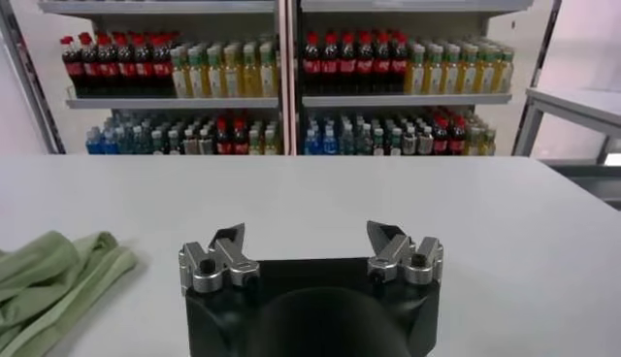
The depth of the spot at pixel column 138, row 87 is 1.31 meters.
The depth of the spot at pixel column 67, row 208 is 0.40 meters.
The depth of the spot at pixel column 545, row 293 is 0.29 meters.
The depth of the spot at pixel column 490, row 55 is 1.24 meters.
The depth of the spot at pixel column 577, row 156 is 2.24 meters.
The depth of the spot at pixel column 82, row 26 is 1.65 meters.
In this image, the depth of the spot at pixel column 176, row 293 is roughly 0.28 meters.
The distance of the spot at pixel column 138, row 87 from the spot at pixel column 82, row 26 is about 0.72 meters.
